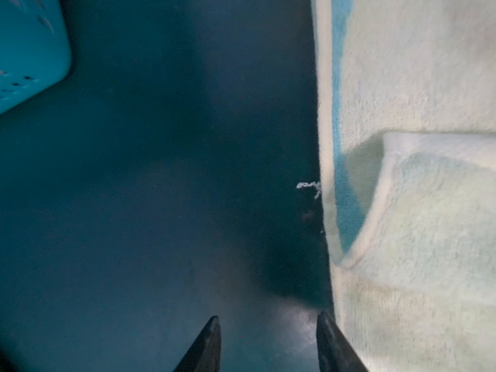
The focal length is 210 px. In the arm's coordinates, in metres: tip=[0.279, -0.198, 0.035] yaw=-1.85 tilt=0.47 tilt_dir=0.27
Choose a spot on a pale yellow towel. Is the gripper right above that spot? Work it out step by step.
Pale yellow towel: pixel (456, 97)
Where the gripper would land: (277, 290)
Offset right in the image ≈ 0.078 m
Offset up in the image ≈ 0.091 m
Image right, in the arm's axes = (cos(yaw), sin(yaw)) = (cos(-1.85), sin(-1.85)) = (-0.276, -0.961)
Image up, in the arm's axes = (-sin(yaw), cos(yaw)) = (0.961, -0.276)
Move = offset right × image right + offset up × image up = 0.078 × (-0.276, -0.961) + 0.091 × (0.961, -0.276) = (0.066, -0.100) m
New position = tip + move = (0.279, -0.198) + (0.066, -0.100) = (0.345, -0.298) m
Distance to move = √(0.066² + (-0.100)²) = 0.120 m
Lined up (within 0.02 m)? 0.120 ≥ 0.02, so no
